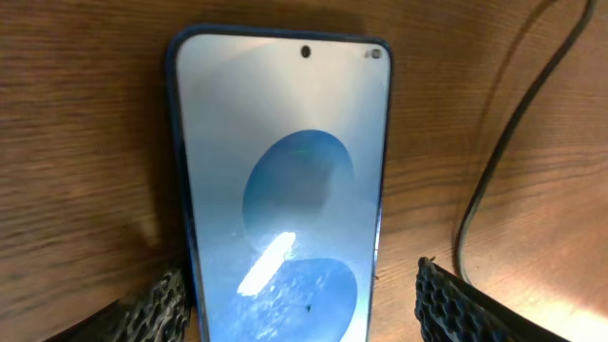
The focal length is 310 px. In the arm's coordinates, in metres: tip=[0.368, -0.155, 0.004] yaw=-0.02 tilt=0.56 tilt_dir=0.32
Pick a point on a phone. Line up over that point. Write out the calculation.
Phone: pixel (279, 93)
Where the gripper would land: (285, 262)
Error right in the picture ≈ -0.001 m
Error up in the picture ≈ 0.056 m
Picture right, in the arm's axes = (cos(yaw), sin(yaw)) = (cos(-0.02), sin(-0.02)) = (1.000, -0.020)
Picture up, in the arm's axes = (-sin(yaw), cos(yaw)) = (0.020, 1.000)
Move = error right × picture right + error up × picture up = -0.001 × (1.000, -0.020) + 0.056 × (0.020, 1.000) = (0.000, 0.056) m
Target = tip + move = (0.368, -0.155) + (0.000, 0.056) = (0.368, -0.099) m
Distance to move = √(0.000² + 0.056²) = 0.056 m
Lined up already (within 0.02 m)? 0.056 ≥ 0.02, so no
